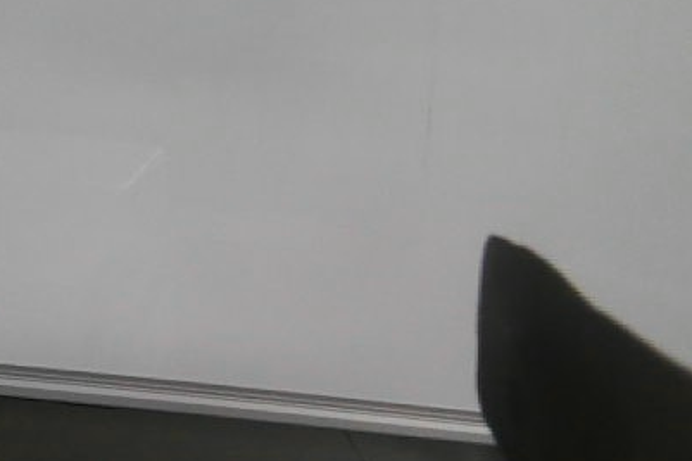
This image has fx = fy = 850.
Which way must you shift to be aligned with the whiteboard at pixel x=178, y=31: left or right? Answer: left
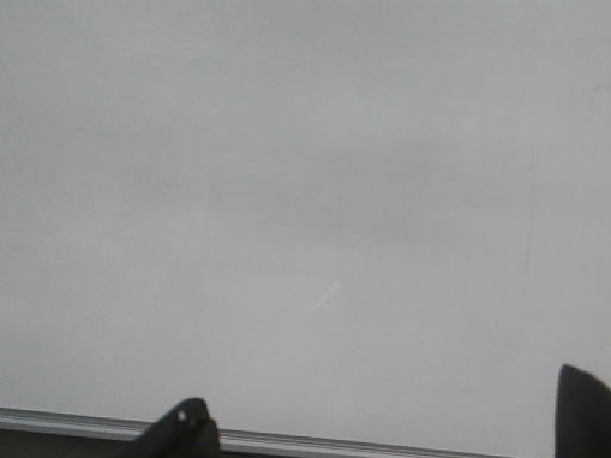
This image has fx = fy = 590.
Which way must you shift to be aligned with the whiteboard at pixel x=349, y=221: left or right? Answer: left
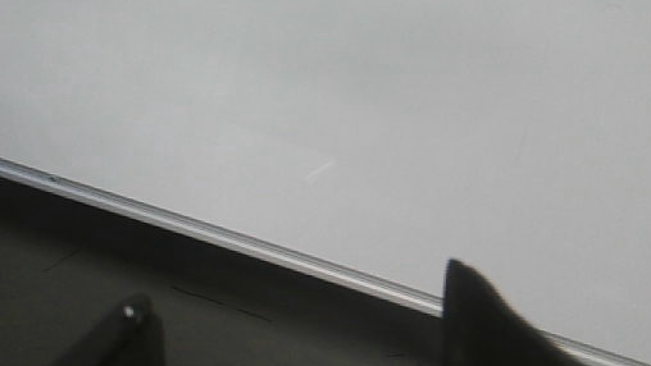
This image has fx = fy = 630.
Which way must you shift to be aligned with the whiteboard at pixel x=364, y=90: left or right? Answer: right
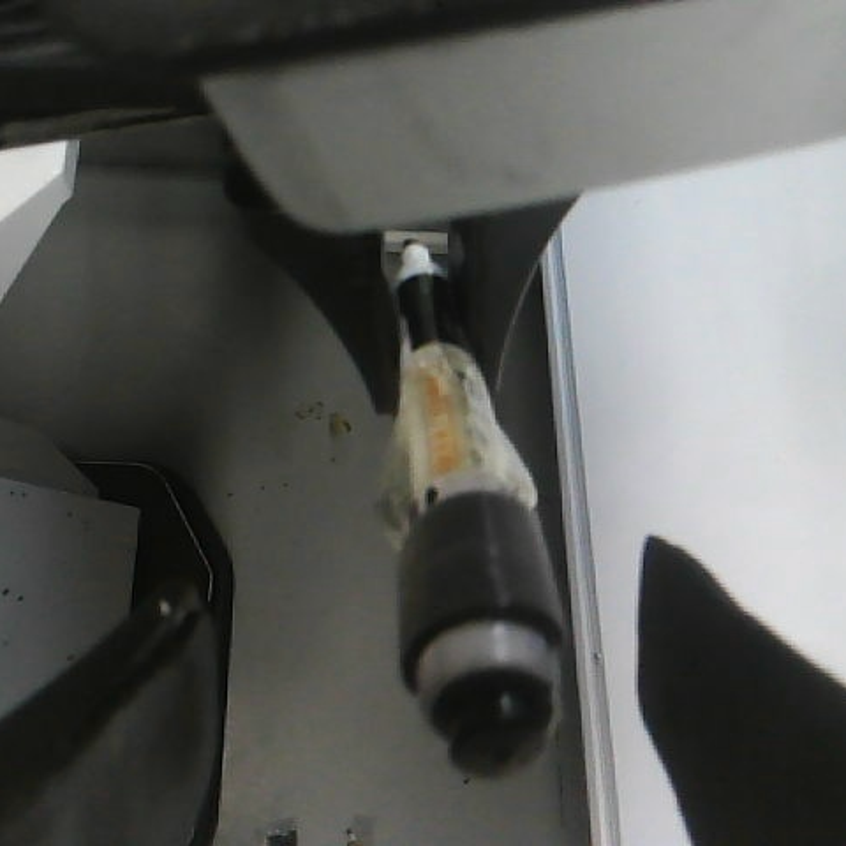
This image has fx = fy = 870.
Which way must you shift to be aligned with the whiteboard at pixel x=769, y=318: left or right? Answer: right
